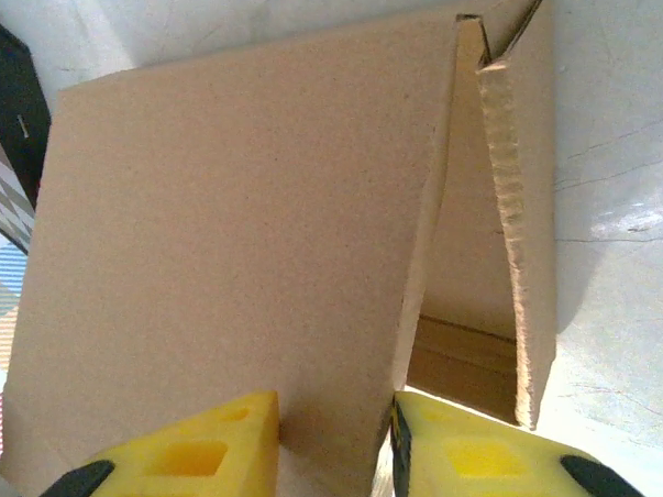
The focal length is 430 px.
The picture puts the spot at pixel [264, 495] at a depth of 8 cm.
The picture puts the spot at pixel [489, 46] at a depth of 9 cm.
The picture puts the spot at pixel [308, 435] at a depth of 9 cm.
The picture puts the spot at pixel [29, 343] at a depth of 19 cm.
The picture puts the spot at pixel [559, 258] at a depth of 15 cm.
